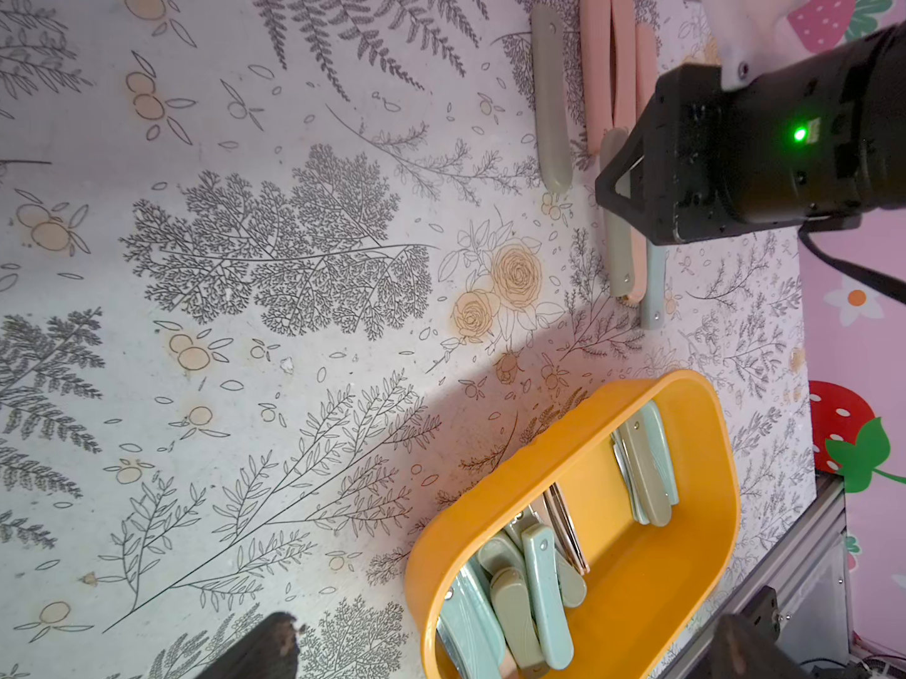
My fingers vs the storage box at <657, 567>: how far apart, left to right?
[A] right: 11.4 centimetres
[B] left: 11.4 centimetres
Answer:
A
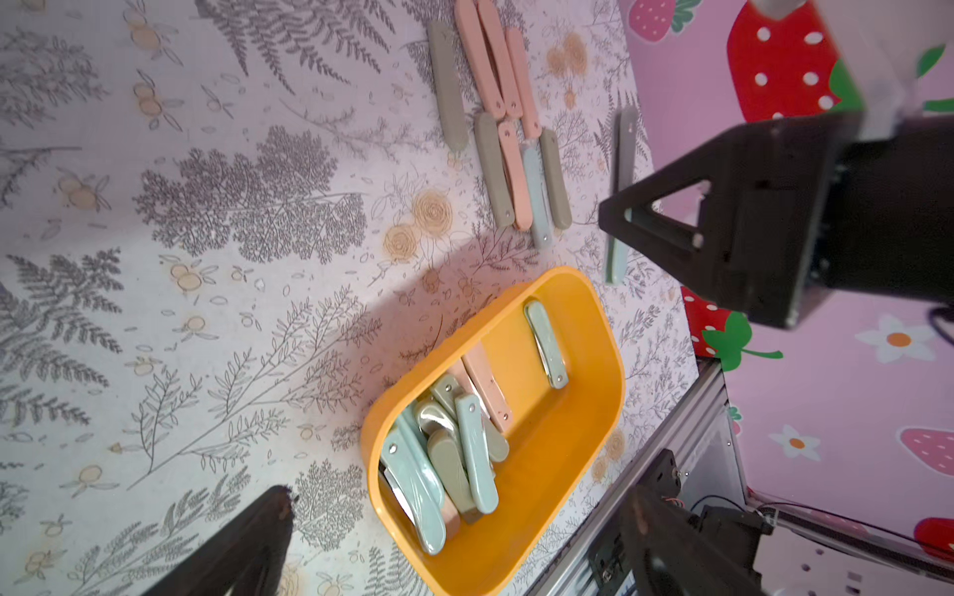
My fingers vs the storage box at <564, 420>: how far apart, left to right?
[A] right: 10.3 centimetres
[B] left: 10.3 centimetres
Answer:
A
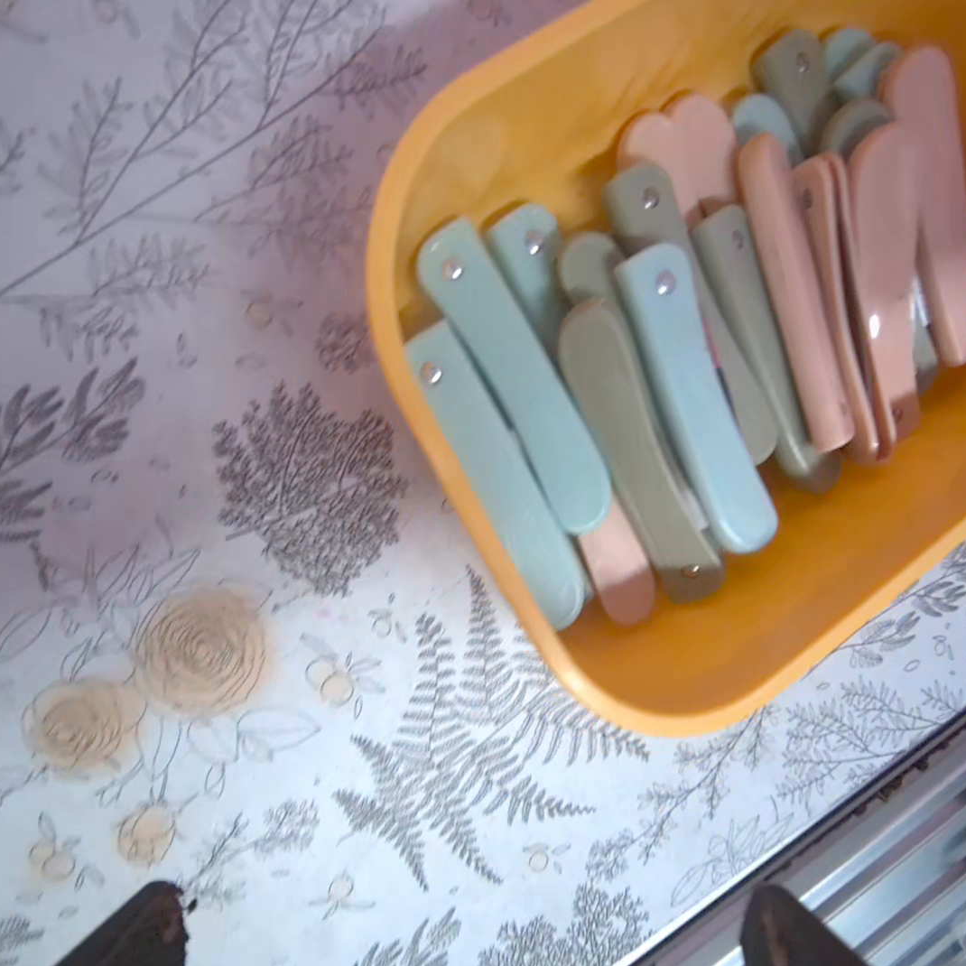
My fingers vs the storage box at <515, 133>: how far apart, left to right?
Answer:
right: 1.0 centimetres
